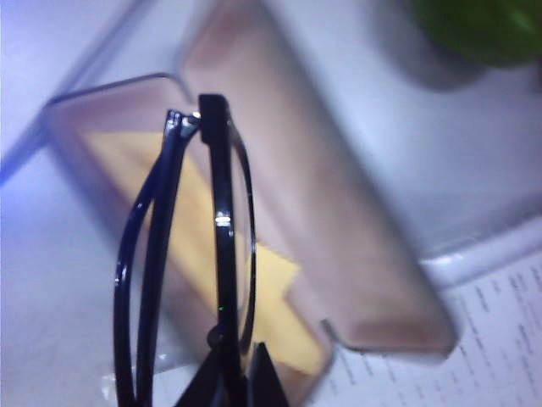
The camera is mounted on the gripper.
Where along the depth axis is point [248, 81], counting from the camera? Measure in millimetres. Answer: It's about 198 millimetres away.
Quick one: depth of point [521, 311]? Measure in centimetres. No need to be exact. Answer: Roughly 22 centimetres.
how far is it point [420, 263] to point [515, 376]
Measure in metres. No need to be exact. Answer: Looks like 0.08 metres.
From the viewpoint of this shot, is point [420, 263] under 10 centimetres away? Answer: No.
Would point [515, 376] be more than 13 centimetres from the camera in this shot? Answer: Yes.
